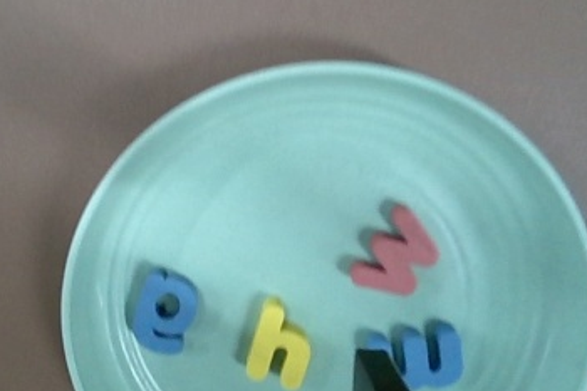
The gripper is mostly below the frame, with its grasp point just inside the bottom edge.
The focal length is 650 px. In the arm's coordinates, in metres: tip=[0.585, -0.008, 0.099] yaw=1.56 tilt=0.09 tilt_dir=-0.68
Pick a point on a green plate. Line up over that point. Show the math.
Green plate: pixel (254, 193)
Going straight down, the gripper lands at: (193, 248)
Error right in the image ≈ 0.024 m
Error up in the image ≈ 0.023 m
Image right, in the arm's axes = (cos(yaw), sin(yaw)) = (cos(1.56), sin(1.56)) = (0.011, 1.000)
Image up, in the arm's axes = (-sin(yaw), cos(yaw)) = (-1.000, 0.011)
Move = error right · image right + error up · image up = 0.024 · (0.011, 1.000) + 0.023 · (-1.000, 0.011) = (-0.023, 0.024) m
New position = tip + move = (0.585, -0.008) + (-0.023, 0.024) = (0.562, 0.016) m
Length of the move = √((-0.023)² + 0.024²) = 0.033 m
Lined up to begin with (within 0.02 m)? 0.033 ≥ 0.02, so no
